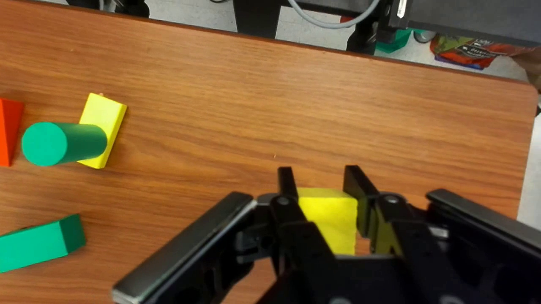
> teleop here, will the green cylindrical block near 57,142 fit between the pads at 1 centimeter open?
no
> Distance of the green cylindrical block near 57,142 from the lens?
The distance between the lens and the green cylindrical block near 57,142 is 20.6 centimeters.
